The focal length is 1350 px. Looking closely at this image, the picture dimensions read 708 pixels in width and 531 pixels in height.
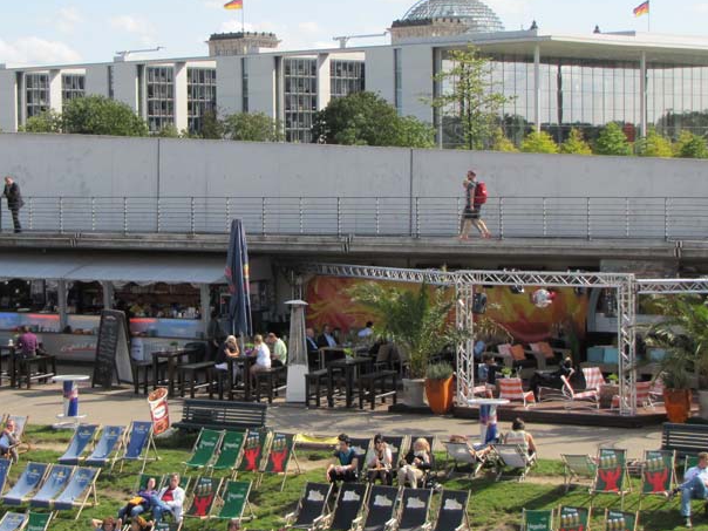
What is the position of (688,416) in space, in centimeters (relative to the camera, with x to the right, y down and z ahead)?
(503, 227, 2068)

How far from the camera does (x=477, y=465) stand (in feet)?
59.5

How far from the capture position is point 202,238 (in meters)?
27.9

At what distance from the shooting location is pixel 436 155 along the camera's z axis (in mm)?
29242

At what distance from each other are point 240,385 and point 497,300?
5385 mm

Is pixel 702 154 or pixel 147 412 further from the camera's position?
pixel 702 154

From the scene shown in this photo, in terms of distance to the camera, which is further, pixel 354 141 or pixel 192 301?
pixel 354 141

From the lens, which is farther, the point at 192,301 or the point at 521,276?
the point at 192,301

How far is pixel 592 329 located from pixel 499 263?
7.41 ft

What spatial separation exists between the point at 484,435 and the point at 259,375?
18.4 ft

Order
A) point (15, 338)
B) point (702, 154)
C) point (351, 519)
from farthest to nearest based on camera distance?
1. point (702, 154)
2. point (15, 338)
3. point (351, 519)

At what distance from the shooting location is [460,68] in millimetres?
57923

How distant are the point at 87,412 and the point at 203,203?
8867mm

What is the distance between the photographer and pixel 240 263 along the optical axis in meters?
24.0

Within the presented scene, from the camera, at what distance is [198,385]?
24658mm

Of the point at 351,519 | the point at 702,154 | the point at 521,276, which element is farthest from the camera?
the point at 702,154

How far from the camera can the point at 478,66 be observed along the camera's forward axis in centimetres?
5975

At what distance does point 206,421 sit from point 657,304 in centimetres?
733

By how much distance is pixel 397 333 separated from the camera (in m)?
22.4

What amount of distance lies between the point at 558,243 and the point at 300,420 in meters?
6.90

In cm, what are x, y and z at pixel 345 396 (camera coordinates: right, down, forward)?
(-16, 228, 2358)

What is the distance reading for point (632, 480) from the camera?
17.5 meters

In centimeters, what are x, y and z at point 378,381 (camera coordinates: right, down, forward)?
(41, 201, 2347)
